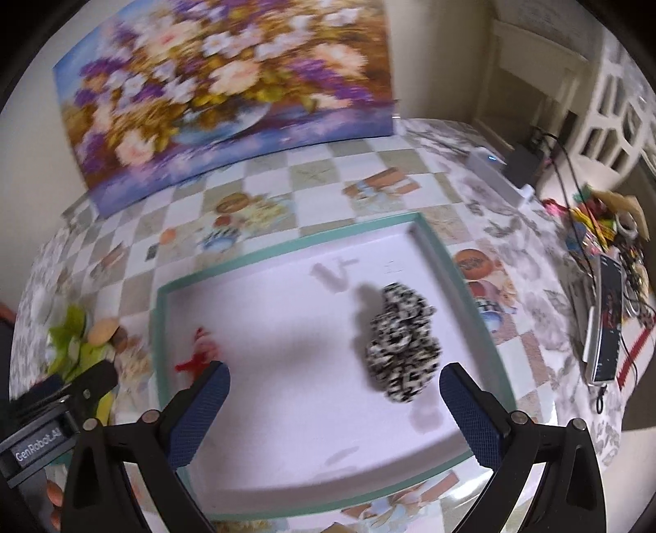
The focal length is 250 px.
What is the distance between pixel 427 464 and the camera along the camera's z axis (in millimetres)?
162

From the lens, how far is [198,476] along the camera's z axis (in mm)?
159

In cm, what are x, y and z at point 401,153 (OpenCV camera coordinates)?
(10.5, -20.6, 33.5)

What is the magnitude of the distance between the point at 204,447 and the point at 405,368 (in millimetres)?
191

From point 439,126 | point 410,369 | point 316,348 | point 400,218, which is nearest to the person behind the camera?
point 410,369

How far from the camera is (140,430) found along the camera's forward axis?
0.052 metres

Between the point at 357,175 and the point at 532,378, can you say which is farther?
the point at 357,175

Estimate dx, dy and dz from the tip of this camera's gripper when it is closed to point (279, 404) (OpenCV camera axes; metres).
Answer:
(-0.045, 0.062, 0.065)

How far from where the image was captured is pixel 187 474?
0.149 m

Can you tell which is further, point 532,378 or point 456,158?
point 456,158

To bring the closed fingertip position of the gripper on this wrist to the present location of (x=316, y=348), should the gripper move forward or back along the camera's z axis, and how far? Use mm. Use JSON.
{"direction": "forward", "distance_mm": 86}

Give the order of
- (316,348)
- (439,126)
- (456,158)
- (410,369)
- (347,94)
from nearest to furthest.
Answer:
(410,369)
(316,348)
(347,94)
(456,158)
(439,126)

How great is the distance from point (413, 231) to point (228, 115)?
318 millimetres

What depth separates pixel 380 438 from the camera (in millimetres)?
178

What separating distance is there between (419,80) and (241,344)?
541mm

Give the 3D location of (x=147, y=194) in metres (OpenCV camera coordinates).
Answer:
(-0.331, -0.169, 0.341)

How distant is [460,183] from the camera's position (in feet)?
1.007

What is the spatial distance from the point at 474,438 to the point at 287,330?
18.1cm

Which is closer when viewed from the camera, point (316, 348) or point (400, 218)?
point (316, 348)

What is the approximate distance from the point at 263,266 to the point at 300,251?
4.1 cm

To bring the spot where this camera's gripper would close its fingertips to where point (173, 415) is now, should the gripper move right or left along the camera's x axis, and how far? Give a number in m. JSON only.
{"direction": "left", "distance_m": 0.053}

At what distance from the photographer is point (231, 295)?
0.242 metres

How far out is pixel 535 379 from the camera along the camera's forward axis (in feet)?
0.602

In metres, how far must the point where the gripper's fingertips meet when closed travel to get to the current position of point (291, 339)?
0.098

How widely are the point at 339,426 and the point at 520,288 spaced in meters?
0.243

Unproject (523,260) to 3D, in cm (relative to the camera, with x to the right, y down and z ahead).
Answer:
(23.9, -3.5, 24.7)

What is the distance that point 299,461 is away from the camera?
172mm
